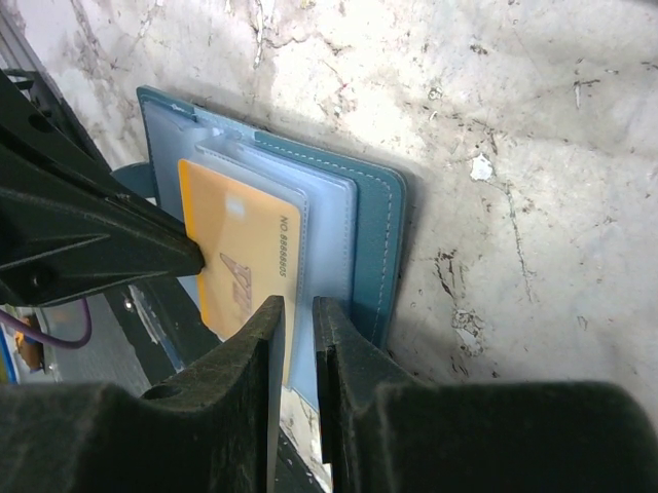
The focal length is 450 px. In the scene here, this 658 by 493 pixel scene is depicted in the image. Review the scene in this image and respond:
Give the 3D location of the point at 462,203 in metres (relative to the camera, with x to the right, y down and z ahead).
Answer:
(0.034, -0.011, 0.114)

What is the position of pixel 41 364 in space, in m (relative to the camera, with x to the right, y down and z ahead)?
(-0.494, 0.203, 0.750)

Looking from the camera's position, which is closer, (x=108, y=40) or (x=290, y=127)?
(x=290, y=127)

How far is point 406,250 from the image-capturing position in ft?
0.425

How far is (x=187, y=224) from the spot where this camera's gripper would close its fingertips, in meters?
0.065

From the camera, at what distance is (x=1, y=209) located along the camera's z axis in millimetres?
168

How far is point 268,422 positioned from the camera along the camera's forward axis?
0.317 feet

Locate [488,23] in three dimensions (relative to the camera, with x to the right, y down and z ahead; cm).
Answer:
(3.6, -5.0, 10.0)

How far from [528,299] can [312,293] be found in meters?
0.072

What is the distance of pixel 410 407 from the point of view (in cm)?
3.3

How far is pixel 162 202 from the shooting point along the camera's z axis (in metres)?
0.222

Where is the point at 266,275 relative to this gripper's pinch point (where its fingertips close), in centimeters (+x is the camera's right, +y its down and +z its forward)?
(-1.4, -0.8, 1.6)

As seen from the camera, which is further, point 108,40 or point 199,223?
point 108,40

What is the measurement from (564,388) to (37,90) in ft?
1.686

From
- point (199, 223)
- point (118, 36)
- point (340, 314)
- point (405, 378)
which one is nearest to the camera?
point (405, 378)

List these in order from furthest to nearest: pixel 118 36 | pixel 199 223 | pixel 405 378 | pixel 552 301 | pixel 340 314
pixel 118 36
pixel 199 223
pixel 340 314
pixel 552 301
pixel 405 378

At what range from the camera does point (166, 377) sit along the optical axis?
30.5 cm

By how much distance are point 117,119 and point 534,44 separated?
270mm

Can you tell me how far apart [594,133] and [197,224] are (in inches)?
5.46

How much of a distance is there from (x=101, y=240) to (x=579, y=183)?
0.162m

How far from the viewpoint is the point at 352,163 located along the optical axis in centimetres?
12.7

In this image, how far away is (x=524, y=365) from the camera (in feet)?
0.357

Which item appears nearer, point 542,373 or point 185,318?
point 542,373

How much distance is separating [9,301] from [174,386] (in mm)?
153

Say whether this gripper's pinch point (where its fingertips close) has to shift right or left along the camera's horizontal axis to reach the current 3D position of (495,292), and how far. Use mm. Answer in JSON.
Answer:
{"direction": "right", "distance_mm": 50}

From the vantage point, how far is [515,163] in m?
0.101

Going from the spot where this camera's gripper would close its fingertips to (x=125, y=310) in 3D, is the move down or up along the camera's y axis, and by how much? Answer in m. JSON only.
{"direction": "down", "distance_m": 0.031}
